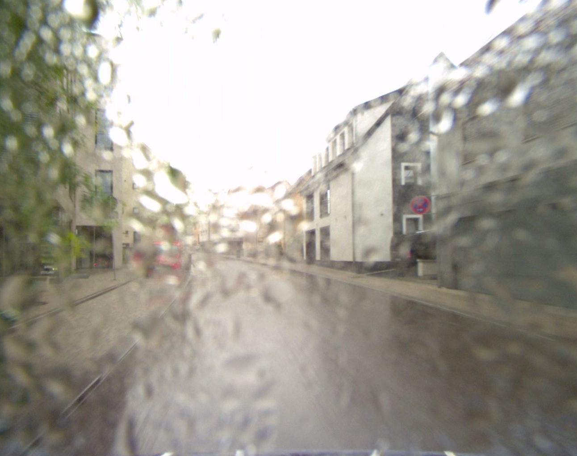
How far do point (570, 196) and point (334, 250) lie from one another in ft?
53.3

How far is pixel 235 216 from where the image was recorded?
69.6m

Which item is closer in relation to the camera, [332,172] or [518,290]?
[518,290]

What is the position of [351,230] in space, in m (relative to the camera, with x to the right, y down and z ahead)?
(3.10, 0.17, 22.18)

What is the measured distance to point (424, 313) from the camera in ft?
32.7

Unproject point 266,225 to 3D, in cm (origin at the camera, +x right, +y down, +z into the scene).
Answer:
(-332, -25, 5367)

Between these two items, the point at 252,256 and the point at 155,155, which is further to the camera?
the point at 252,256

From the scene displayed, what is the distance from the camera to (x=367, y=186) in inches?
847

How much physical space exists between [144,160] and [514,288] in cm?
4363

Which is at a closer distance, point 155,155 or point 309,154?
point 309,154

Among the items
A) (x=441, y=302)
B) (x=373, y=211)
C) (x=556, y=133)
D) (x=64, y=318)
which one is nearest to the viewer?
(x=64, y=318)

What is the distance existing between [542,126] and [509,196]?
1697mm

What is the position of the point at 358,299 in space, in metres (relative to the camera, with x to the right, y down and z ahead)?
(3.36, 3.70, 21.22)

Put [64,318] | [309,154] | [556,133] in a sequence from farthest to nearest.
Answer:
[309,154] > [556,133] > [64,318]

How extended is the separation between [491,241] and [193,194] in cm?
1793

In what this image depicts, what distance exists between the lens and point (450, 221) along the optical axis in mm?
13286

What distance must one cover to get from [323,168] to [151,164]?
26.0 metres

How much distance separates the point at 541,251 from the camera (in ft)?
33.1

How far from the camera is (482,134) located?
12206mm

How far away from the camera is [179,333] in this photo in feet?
24.9

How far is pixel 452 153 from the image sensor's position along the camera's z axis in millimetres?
13352

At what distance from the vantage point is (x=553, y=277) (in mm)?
9672

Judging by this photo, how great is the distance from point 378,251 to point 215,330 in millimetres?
14791
